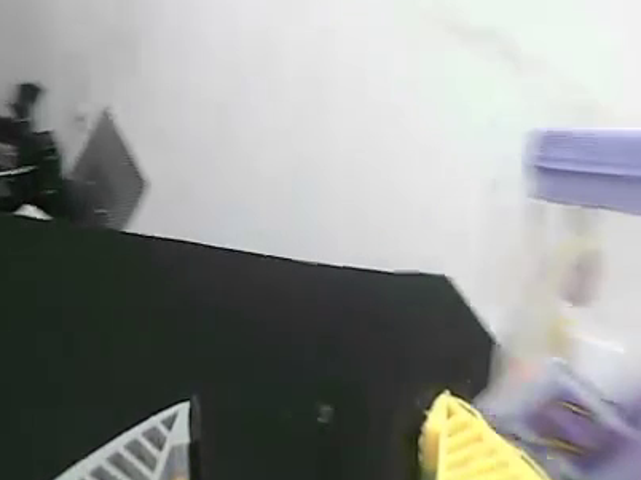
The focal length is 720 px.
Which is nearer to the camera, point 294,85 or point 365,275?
point 365,275

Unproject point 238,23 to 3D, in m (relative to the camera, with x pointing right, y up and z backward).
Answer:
(-0.117, 0.309, -1.020)

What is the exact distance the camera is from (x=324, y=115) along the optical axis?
2.970 ft

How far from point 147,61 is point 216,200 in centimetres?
30.4

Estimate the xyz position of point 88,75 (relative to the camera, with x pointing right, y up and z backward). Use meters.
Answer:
(-0.426, 0.302, -1.294)

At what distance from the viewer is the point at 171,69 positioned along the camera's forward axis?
1.12 m

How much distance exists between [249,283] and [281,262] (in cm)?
5.2

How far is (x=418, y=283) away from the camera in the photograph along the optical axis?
68.2 cm

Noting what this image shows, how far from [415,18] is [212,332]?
490 millimetres

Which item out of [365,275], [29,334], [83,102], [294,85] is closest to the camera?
[29,334]

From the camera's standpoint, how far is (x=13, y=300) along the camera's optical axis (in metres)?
0.41

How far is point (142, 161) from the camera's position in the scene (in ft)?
3.81

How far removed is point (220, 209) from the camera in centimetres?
102.8

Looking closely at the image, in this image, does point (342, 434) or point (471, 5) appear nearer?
point (342, 434)

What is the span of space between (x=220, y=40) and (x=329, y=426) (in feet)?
2.35

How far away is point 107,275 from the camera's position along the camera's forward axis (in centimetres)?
46.6

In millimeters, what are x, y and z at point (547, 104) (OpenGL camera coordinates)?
(214, 129, -712)

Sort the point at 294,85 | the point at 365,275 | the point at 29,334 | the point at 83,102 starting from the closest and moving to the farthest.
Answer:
1. the point at 29,334
2. the point at 365,275
3. the point at 294,85
4. the point at 83,102

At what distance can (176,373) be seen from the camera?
43.8 centimetres

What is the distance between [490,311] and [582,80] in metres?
0.23

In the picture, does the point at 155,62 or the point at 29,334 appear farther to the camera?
the point at 155,62

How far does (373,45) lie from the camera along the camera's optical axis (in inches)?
33.74

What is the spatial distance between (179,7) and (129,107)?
7.53 inches
